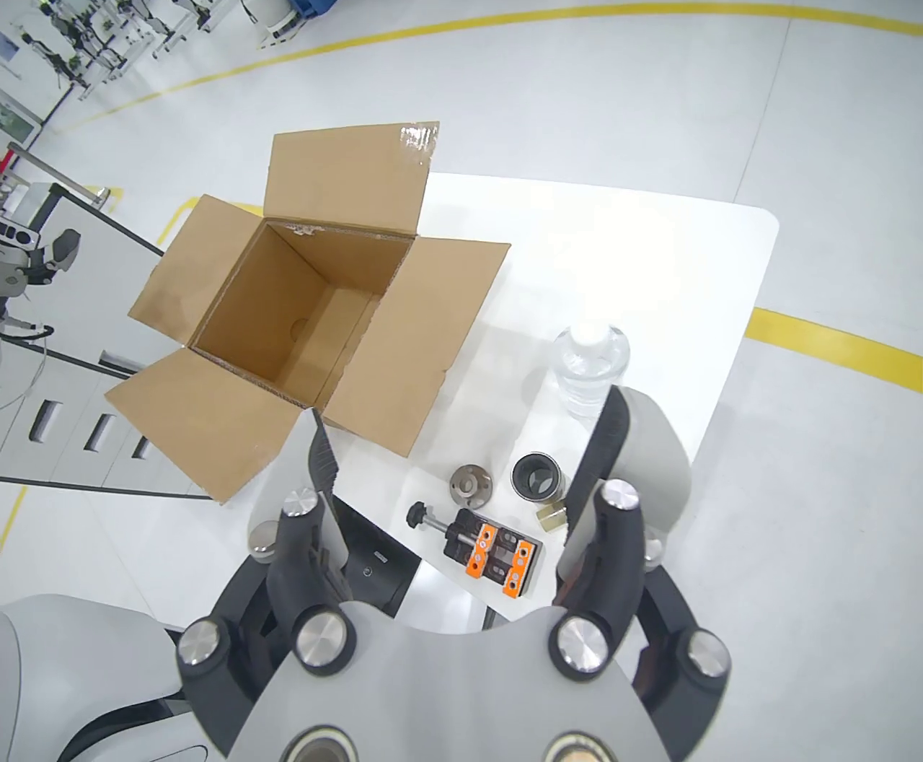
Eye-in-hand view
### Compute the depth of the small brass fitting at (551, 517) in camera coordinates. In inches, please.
15.0 in

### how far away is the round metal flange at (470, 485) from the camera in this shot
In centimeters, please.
43.5 cm

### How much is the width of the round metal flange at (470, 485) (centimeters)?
5.4 cm

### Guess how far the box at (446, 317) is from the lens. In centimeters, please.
33.6 cm

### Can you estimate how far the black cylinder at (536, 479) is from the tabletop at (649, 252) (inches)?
13.2 in

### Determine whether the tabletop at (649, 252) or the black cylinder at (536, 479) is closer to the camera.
the black cylinder

